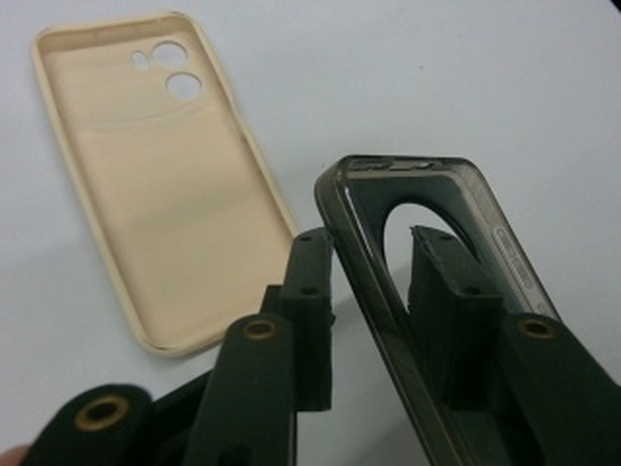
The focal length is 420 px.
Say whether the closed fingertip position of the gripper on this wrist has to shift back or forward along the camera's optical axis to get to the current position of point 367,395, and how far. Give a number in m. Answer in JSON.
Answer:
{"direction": "forward", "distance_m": 0.075}

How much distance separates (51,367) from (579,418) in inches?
7.04

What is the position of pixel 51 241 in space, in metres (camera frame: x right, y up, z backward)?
(-0.109, -0.004, -0.184)

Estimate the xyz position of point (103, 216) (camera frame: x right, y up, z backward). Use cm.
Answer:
(-9.0, 0.7, -19.1)

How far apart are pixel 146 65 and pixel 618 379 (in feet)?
1.00

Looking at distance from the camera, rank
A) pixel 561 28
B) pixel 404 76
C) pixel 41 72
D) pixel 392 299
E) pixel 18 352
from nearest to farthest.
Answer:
pixel 392 299 < pixel 18 352 < pixel 41 72 < pixel 404 76 < pixel 561 28

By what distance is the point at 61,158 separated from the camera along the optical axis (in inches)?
7.78

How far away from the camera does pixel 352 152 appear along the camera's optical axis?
0.766 ft

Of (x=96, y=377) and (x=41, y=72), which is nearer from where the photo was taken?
(x=96, y=377)

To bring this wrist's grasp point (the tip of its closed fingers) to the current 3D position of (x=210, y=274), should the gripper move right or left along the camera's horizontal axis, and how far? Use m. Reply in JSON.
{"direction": "left", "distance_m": 0.061}

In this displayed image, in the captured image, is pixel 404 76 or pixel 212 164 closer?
pixel 212 164

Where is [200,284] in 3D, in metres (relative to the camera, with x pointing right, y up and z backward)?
(-0.048, -0.023, -0.188)

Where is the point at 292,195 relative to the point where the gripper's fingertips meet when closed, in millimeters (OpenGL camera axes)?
(-26, 27, -103)

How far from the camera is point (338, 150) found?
23.2 cm

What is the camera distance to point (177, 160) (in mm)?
208

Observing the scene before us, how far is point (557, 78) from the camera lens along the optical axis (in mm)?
297

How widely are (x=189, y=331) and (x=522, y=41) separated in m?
0.30

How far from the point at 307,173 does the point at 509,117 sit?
0.490 feet

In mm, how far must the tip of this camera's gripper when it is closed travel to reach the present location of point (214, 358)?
99

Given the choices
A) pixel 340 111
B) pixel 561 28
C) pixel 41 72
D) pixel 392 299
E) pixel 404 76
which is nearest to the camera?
pixel 392 299

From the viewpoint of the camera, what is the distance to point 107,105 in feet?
0.69

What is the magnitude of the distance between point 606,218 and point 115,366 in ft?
0.94

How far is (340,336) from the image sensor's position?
0.19 meters

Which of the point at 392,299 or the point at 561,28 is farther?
the point at 561,28

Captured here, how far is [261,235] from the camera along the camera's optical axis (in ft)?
0.66

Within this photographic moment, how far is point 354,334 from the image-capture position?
0.20 m

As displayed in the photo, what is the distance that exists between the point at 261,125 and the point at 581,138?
0.723ft
